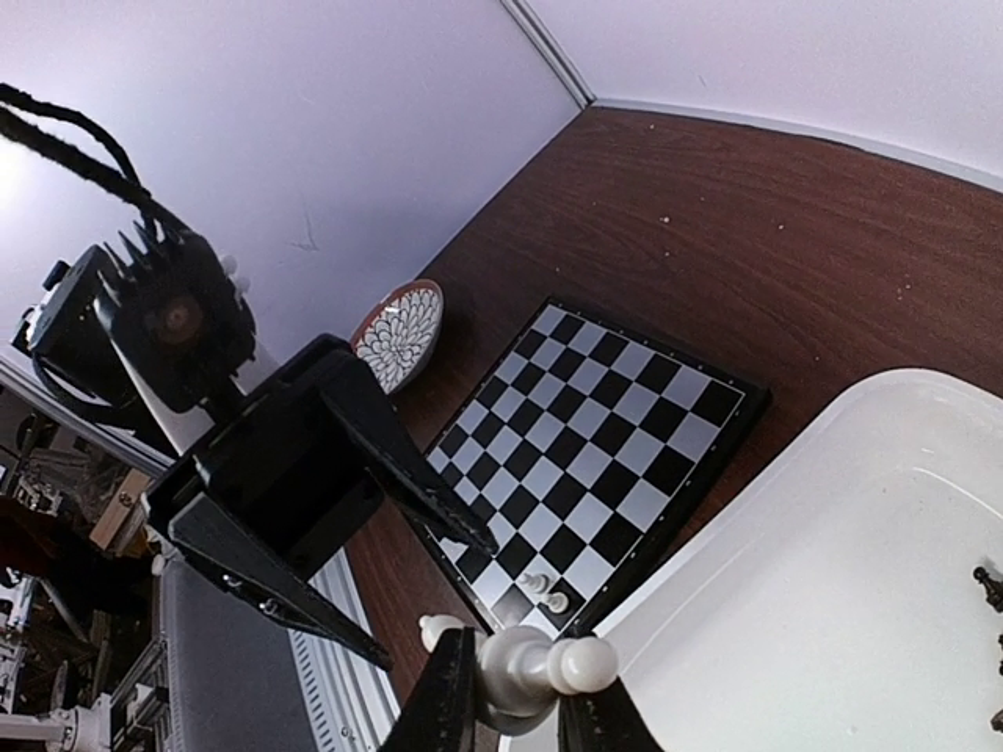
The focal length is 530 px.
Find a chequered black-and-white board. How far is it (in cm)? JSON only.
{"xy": [597, 434], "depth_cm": 43.4}
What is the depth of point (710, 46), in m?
0.525
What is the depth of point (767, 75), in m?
0.495
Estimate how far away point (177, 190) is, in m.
0.655
